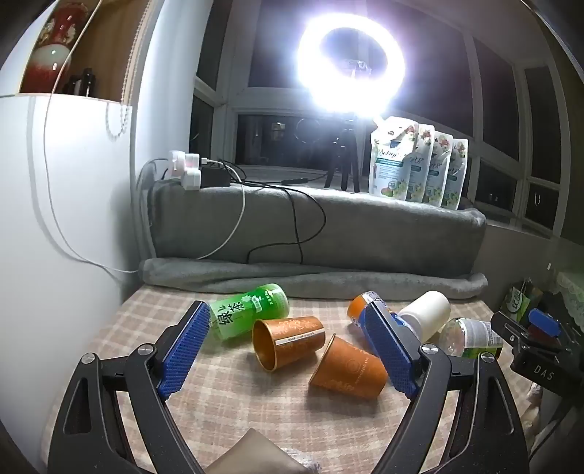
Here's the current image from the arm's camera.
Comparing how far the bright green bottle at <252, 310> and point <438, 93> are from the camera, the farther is point <438, 93>.
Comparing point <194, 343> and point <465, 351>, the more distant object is point <465, 351>.
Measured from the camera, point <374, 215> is 42.1 centimeters away.
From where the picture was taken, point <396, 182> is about 50.1 centimeters away.
